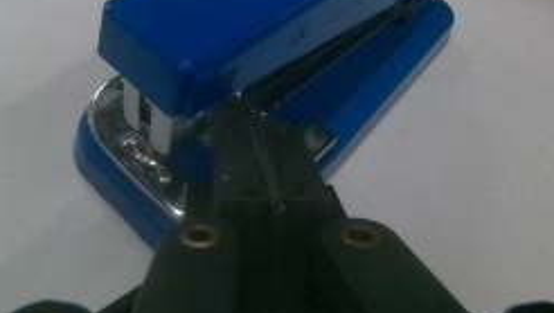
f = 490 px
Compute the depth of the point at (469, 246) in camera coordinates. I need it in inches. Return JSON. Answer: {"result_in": 5.5}
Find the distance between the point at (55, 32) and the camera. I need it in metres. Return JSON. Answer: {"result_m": 0.151}
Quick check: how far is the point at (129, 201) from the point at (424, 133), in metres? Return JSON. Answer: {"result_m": 0.094}
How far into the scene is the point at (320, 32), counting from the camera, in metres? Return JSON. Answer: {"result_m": 0.096}
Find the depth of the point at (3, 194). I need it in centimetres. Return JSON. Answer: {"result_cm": 11.7}
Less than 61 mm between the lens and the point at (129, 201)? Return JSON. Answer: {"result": false}
